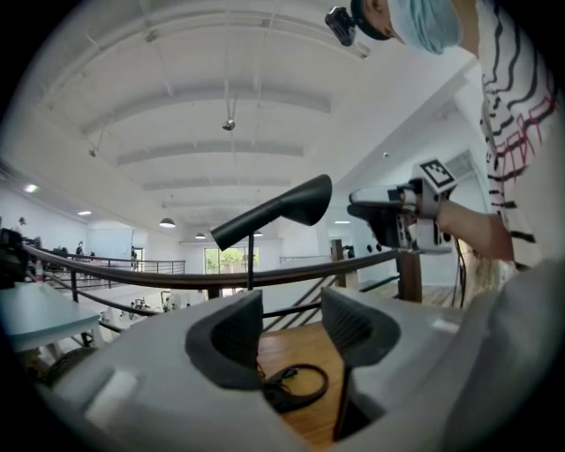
**So which is further, pixel (197, 121) or pixel (222, 129)?**
Of pixel (197, 121) and pixel (222, 129), the one sitting further away is pixel (222, 129).

**quick q: pixel (323, 129) farther from cam than pixel (179, 201)? Yes or no?**
No.

**Tell me the distance between pixel (179, 201) and pixel (186, 139). Measure in meters.**
The real-world distance between pixel (179, 201) and pixel (186, 139) is approximately 3.25m.

**Camera-to-pixel (240, 185) range in meters?**
The z-distance from the camera to pixel (240, 185) is 4.77m.

**What's the depth to pixel (341, 282) in meters?**
The photo places pixel (341, 282) at a depth of 2.61m.

**distance camera pixel (186, 139)
Measure in meters.**
The photo places pixel (186, 139) at a depth of 2.64m.

